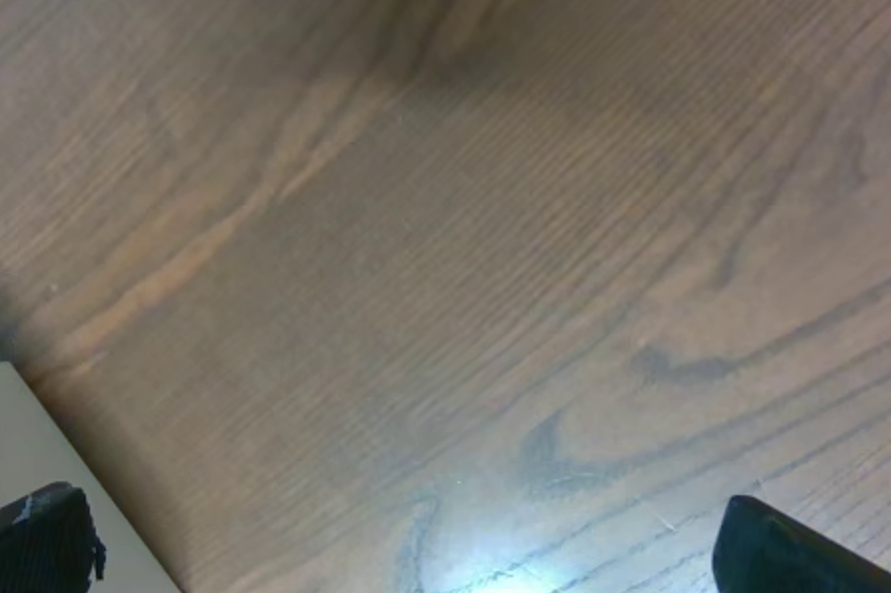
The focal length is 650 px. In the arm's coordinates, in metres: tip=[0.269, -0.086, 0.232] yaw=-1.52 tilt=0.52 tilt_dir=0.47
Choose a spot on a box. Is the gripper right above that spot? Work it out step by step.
Box: at (24, 472)
Where the gripper would land: (504, 396)
Gap right in the picture ≈ -0.252 m
Gap up in the picture ≈ -0.045 m
Picture right, in the arm's axes = (cos(yaw), sin(yaw)) = (cos(-1.52), sin(-1.52)) = (0.051, -0.999)
Picture up, in the arm's axes = (-sin(yaw), cos(yaw)) = (0.999, 0.051)
Move = gap right * picture right + gap up * picture up = -0.252 * (0.051, -0.999) + (-0.045) * (0.999, 0.051) = (-0.058, 0.249) m
Goal = tip + move = (0.269, -0.086) + (-0.058, 0.249) = (0.211, 0.163) m
Length of the move = sqrt((-0.058)^2 + 0.249^2) = 0.256 m
Lined up (within 0.02 m)? 0.256 >= 0.02, so no
